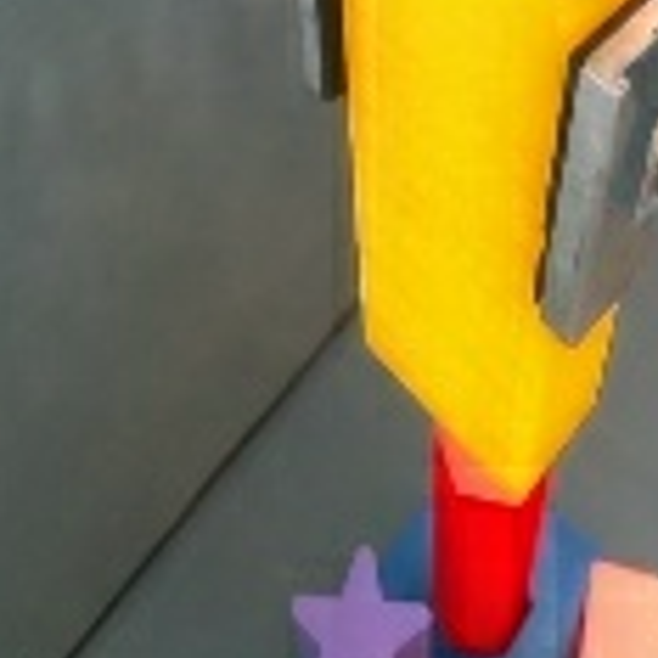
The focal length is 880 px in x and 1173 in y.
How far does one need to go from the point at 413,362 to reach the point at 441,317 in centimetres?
1.9

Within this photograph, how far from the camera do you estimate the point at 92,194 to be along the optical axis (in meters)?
0.44

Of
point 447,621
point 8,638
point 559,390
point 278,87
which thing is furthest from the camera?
point 278,87

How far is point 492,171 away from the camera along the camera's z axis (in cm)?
14.5

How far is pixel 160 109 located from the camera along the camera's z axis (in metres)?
0.45

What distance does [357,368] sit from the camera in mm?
501

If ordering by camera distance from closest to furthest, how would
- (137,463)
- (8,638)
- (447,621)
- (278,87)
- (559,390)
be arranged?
1. (559,390)
2. (447,621)
3. (8,638)
4. (137,463)
5. (278,87)

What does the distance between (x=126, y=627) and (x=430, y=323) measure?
306 mm

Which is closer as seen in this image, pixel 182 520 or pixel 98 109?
pixel 98 109

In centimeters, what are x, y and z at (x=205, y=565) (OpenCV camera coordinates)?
(-6.2, 9.0, 45.4)

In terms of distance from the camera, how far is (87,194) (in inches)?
17.13

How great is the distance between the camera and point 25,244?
42.1cm

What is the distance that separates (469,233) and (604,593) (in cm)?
20.1

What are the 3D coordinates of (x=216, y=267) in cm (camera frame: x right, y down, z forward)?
(-5.8, -2.4, 46.9)

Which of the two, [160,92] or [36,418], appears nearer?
[36,418]

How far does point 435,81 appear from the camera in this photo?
0.14 metres

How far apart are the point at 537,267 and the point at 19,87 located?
0.33 meters

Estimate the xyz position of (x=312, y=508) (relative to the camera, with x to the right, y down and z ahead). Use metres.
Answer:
(-0.008, 0.071, 0.463)

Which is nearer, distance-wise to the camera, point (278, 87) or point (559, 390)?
point (559, 390)

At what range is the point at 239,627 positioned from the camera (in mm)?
437

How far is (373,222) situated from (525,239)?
4.1 centimetres

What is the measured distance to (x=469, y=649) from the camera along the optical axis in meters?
0.36

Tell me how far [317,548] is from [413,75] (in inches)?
12.87
